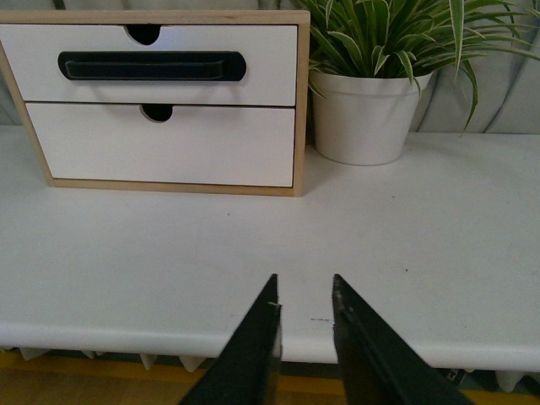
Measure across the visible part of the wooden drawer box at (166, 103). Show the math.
Physical size ≈ 33.8 cm
Edge pixels: (16, 103), (305, 103)
Apparent size = 305 − 16 = 289 px
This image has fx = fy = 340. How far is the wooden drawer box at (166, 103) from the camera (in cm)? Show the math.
Depth = focal length × physical size / apparent size = 340 × 33.8 / 289 = 39.8 cm
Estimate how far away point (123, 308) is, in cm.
28.2
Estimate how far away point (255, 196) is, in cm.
43.9
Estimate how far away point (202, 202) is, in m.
0.43
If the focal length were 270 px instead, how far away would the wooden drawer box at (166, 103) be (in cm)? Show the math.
Depth = focal length × physical size / apparent size = 270 × 33.8 / 289 = 31.6 cm
